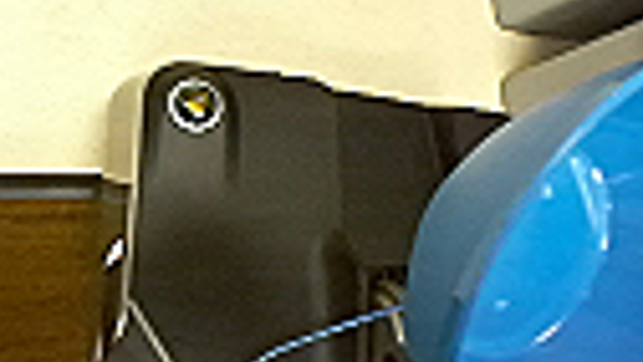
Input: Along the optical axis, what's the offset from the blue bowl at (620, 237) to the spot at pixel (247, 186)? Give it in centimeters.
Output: 32
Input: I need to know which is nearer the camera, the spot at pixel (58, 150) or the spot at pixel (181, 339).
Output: spot at pixel (181, 339)
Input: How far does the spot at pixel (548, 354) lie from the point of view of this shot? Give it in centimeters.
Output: 21
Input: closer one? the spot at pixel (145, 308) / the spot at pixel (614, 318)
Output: spot at pixel (614, 318)
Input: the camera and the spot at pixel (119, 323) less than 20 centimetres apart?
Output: no
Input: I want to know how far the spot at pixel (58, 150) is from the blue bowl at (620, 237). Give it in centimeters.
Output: 72
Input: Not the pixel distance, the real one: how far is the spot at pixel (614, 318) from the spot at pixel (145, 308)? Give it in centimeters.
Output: 37
